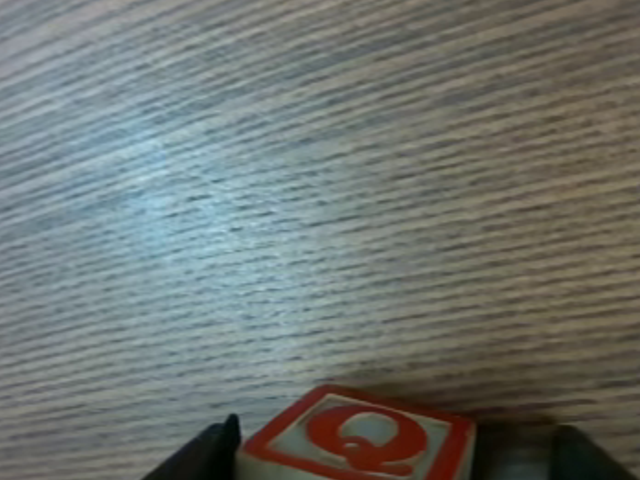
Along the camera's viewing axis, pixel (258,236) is 0.113 m out.
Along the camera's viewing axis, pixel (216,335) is 0.119 m out.
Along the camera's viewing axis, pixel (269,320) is 0.114 m out.
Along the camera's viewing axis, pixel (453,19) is 0.095 m out.
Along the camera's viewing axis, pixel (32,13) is 0.131 m out.
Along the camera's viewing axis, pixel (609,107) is 0.086 m out.
